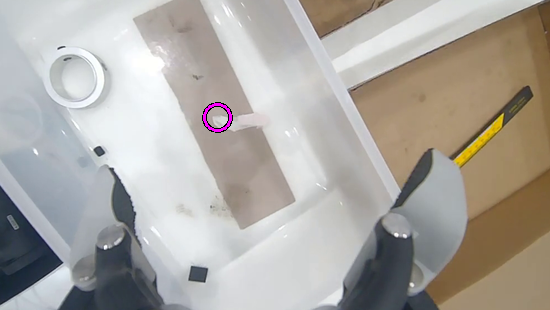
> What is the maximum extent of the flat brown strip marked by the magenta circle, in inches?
8.5
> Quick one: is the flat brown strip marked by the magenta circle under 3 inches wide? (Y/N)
Y
